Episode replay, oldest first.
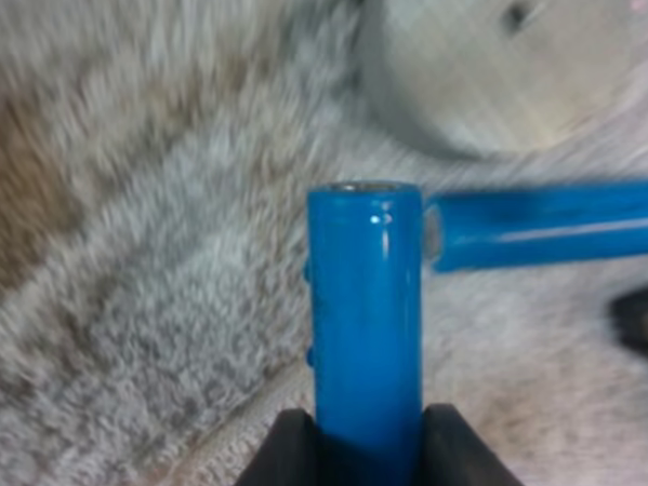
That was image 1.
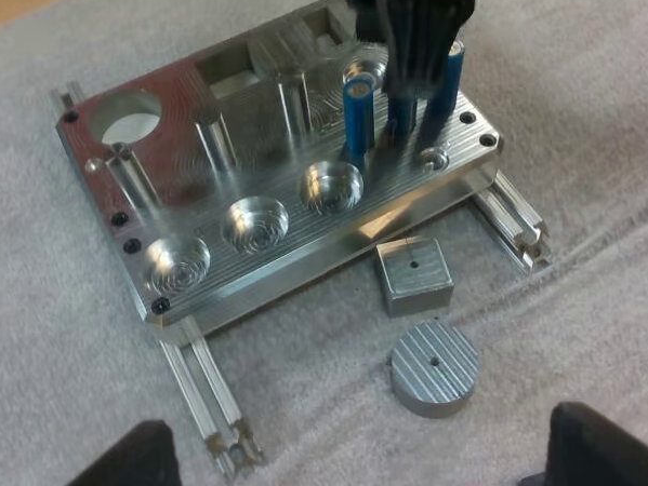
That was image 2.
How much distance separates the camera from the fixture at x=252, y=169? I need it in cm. 41.9 centimetres
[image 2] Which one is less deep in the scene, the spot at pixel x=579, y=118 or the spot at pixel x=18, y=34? the spot at pixel x=579, y=118
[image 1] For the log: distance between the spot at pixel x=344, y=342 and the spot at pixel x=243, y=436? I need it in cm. 7.5 centimetres
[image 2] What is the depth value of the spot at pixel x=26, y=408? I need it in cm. 41.1 centimetres
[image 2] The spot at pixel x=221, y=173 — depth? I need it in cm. 41.9 centimetres
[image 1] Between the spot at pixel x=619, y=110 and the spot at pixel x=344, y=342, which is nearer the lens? the spot at pixel x=344, y=342
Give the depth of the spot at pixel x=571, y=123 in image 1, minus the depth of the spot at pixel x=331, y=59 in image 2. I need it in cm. -33.5 centimetres
